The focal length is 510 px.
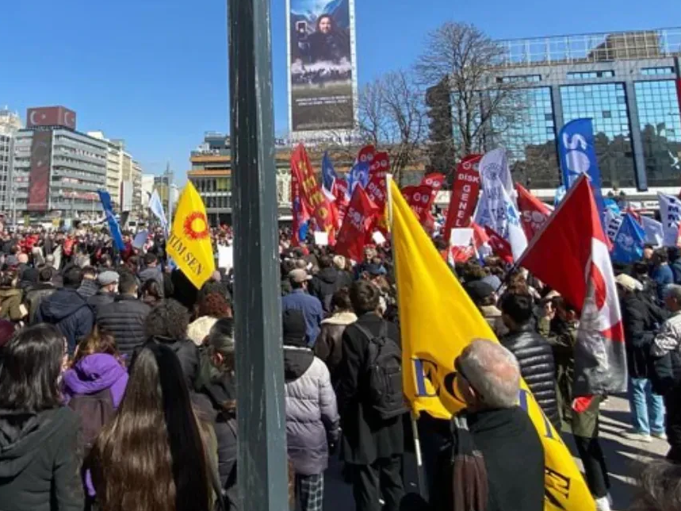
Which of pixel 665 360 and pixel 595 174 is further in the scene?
pixel 595 174

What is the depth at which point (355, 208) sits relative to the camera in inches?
375

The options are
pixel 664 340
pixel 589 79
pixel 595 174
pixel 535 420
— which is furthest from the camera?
pixel 589 79

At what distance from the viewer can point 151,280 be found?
6.47 metres

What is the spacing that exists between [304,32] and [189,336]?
128 ft

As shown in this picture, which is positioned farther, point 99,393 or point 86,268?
point 86,268

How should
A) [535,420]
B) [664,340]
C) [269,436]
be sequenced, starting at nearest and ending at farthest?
[269,436] → [535,420] → [664,340]

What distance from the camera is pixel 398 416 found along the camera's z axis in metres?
3.99

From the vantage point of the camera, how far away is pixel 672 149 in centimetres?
7083

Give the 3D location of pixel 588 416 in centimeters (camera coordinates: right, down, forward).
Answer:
(207, 137, 462)

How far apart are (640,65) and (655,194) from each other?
18433mm

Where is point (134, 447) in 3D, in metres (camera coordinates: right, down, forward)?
(-0.87, 0.81, 2.07)

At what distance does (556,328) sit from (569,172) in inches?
195

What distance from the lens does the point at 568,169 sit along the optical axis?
29.4 ft

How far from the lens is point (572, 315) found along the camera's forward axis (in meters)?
4.78

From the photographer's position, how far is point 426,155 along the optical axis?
29064mm

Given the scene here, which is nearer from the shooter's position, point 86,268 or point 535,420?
point 535,420

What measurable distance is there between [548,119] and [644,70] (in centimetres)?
1549

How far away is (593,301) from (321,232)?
10.8 metres

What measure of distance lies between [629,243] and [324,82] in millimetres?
29495

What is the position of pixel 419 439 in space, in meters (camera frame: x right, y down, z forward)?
(0.70, 1.65, 4.74)

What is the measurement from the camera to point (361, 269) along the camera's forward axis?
11.5 m

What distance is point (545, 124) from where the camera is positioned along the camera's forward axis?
233 ft
